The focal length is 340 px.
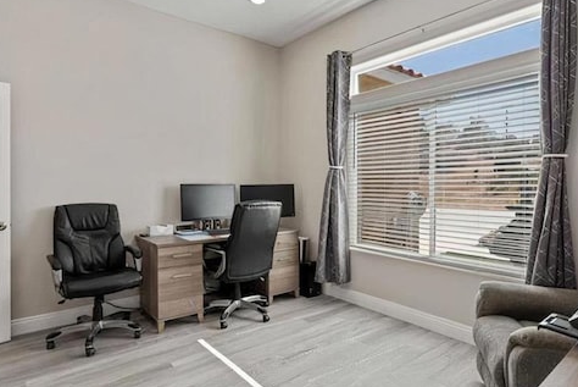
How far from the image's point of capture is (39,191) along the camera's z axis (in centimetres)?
296

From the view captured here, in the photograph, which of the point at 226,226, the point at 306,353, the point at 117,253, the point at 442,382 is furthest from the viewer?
the point at 226,226

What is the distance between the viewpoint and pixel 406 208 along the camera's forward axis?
128 inches

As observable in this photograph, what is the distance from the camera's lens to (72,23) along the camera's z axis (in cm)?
308

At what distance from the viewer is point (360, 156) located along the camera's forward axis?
3.68m

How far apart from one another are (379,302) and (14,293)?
3.23m

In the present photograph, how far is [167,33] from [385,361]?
3684 mm

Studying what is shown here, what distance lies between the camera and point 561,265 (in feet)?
7.08

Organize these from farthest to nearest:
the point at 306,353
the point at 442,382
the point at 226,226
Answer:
1. the point at 226,226
2. the point at 306,353
3. the point at 442,382

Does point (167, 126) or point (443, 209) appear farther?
point (167, 126)

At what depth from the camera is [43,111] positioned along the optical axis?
2964 mm

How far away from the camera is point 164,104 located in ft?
11.9

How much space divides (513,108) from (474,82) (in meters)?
0.34

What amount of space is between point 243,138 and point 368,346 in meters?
2.67

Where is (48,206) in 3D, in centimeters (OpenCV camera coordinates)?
(-212, 12, 300)

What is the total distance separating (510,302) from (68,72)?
12.6 feet

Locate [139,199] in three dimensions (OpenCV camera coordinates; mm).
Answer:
(-1518, 59, 3480)

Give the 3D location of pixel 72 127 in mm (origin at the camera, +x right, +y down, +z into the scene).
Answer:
(-1978, -603, 3108)

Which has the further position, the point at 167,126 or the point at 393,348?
the point at 167,126

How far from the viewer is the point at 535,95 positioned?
7.90 ft

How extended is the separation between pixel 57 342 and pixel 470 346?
127 inches

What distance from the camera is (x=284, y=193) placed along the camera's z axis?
162 inches

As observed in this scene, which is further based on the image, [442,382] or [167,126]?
[167,126]
